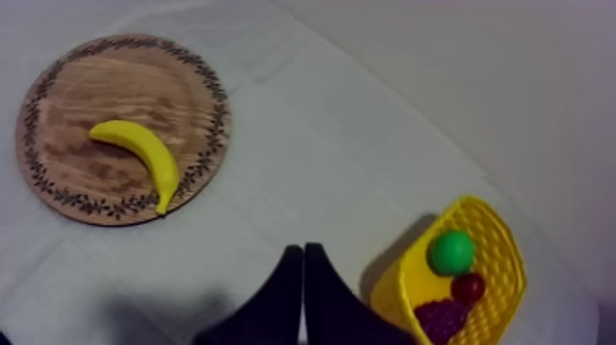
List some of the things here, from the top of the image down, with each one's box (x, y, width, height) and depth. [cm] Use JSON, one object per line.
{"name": "round wooden board", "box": [16, 34, 215, 192], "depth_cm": 45.1}
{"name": "yellow banana", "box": [89, 120, 91, 95], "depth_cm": 37.4}
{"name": "yellow basket", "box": [370, 196, 156, 149], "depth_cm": 46.5}
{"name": "green ball", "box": [429, 230, 46, 46], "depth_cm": 45.7}
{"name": "red cherry", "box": [451, 273, 34, 32], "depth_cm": 46.0}
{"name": "purple grape bunch", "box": [414, 299, 56, 46], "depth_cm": 40.4}

